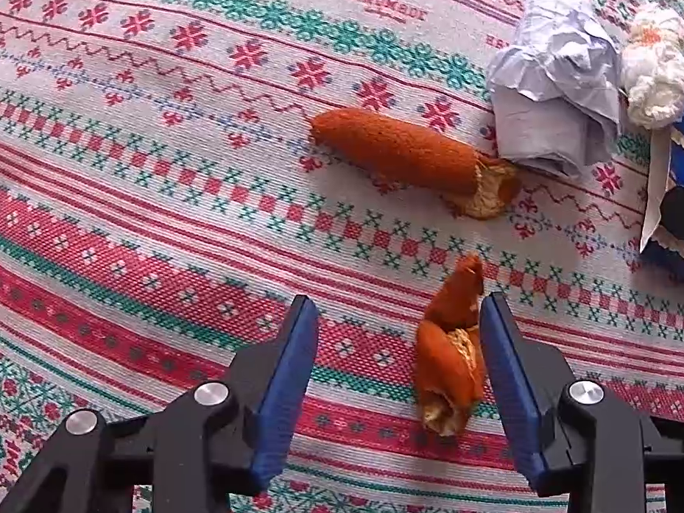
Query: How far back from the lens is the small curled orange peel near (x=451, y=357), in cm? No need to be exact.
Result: around 14 cm
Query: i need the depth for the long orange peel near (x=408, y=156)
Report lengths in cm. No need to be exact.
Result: around 16 cm
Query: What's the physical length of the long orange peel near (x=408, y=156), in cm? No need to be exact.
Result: around 8 cm
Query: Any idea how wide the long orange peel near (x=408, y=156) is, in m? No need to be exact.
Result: around 0.02 m
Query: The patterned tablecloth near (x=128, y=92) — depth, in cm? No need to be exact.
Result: around 16 cm
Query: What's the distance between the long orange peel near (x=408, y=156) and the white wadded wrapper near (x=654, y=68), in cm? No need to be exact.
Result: around 13 cm
